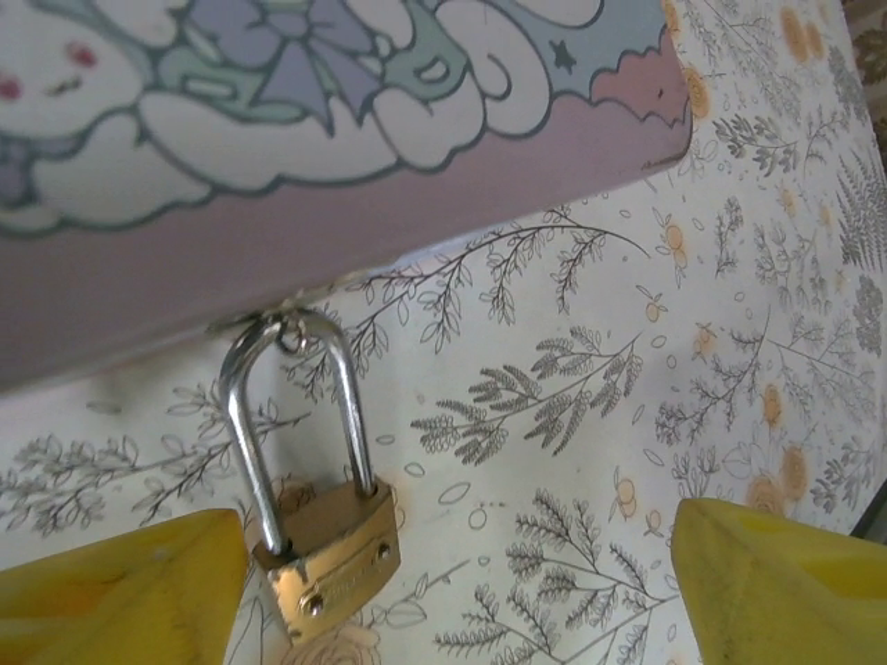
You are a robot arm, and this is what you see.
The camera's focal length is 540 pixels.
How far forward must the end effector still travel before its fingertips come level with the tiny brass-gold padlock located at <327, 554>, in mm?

7 millimetres

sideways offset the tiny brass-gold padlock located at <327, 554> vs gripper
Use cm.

2.6 centimetres to the left

